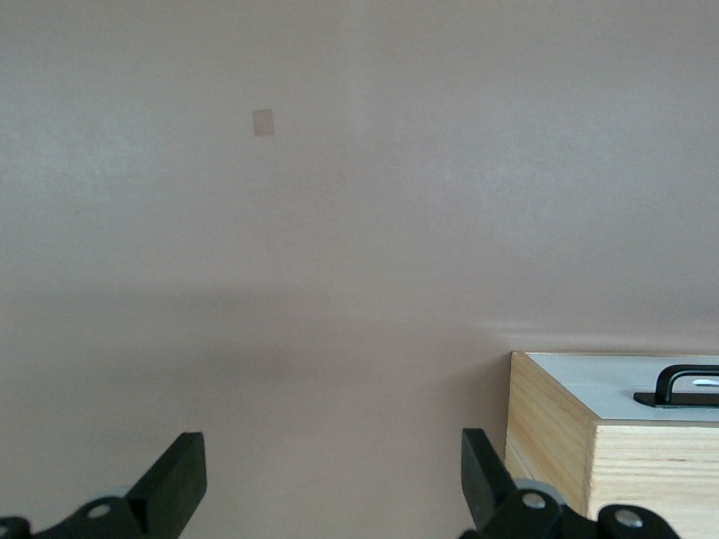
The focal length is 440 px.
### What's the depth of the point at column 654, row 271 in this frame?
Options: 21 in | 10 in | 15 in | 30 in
21 in

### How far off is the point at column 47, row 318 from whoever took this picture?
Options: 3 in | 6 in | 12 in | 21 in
21 in

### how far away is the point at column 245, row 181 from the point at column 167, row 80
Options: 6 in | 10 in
6 in

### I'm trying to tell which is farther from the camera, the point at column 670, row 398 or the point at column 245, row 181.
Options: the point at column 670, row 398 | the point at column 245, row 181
the point at column 245, row 181

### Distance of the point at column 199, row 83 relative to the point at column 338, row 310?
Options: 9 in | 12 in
12 in

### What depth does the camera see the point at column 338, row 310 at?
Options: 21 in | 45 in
21 in

